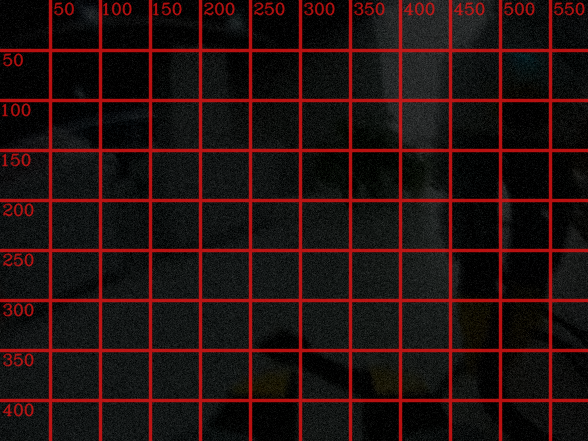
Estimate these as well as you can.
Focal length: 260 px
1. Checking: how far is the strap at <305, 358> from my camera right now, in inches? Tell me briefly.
About 8.0in from the camera.
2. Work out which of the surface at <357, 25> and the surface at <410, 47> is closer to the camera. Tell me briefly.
Pretty sure it's the surface at <410, 47>.
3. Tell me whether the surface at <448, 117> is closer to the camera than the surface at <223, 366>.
yes
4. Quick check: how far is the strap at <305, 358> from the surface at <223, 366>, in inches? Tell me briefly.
Best guess: 3.0in.
